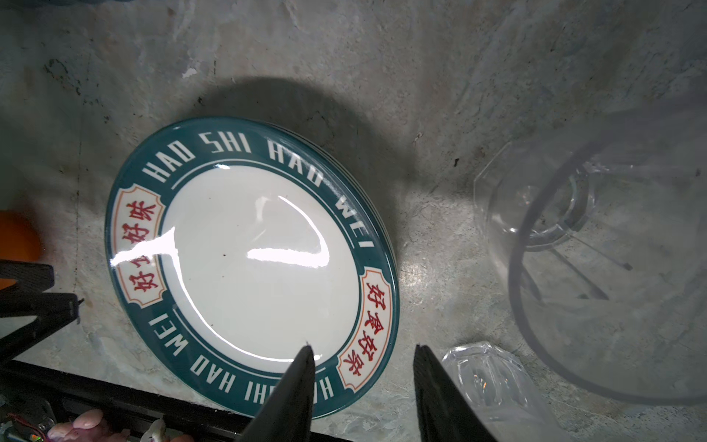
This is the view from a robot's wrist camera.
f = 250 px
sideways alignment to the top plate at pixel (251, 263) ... left by 7.9 cm
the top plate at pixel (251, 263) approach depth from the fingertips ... 8.5 cm
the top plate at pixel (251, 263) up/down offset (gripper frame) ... down by 2.0 cm
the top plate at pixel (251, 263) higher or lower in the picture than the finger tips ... higher
